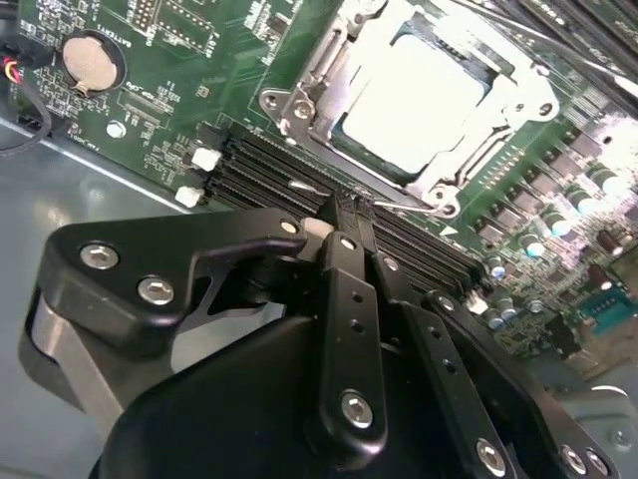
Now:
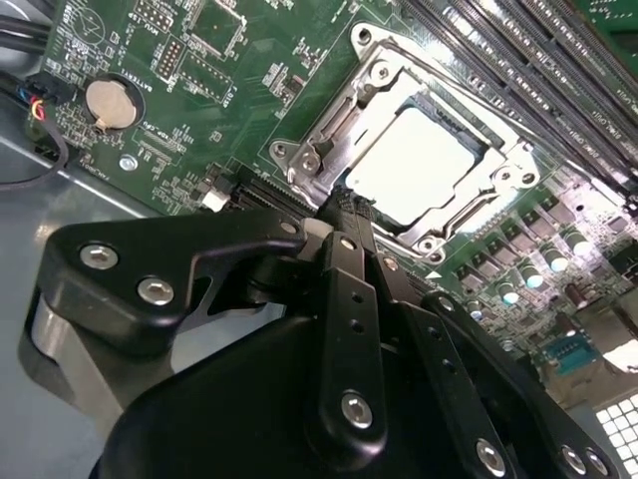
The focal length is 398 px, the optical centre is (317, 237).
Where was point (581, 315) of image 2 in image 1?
[617, 267]
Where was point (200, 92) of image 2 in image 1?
[181, 42]
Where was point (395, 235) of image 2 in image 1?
[402, 186]
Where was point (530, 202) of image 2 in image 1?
[550, 137]
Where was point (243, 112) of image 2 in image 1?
[228, 61]
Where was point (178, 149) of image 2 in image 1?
[166, 109]
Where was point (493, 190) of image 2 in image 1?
[507, 126]
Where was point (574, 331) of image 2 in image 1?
[610, 284]
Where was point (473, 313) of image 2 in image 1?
[494, 270]
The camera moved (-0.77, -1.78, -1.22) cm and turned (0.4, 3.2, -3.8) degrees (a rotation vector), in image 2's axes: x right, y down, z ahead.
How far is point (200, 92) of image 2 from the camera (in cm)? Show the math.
In image 1: (181, 42)
Lens distortion: small
Corrected for the turn = (181, 42) rotated by (-0.4, -3.2, 3.8) degrees = (170, 32)
Parallax in y = 32 - 92 = -60 px
Pixels from centre = 32 - 237 = -205 px
Depth = (focal length × move down - pixels from centre × move ahead) / parallax = (398 × (-1.78) - (-205) × (-1.22)) / (-60) = (-708.44 - 250.1) / (-60) = -958.54 / (-60) = 16.0 cm
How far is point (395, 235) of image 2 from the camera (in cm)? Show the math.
In image 1: (402, 186)
Lens distortion: small
Corrected for the turn = (402, 186) rotated by (-0.4, -3.2, 3.8) degrees = (382, 194)
Parallax in y = 194 - 235 = -41 px
Pixels from centre = 194 - 237 = -43 px
Depth = (focal length × move down - pixels from centre × move ahead) / parallax = (398 × (-1.78) - (-43) × (-1.22)) / (-41) = (-708.44 - 52.46) / (-41) = -760.9 / (-41) = 18.6 cm
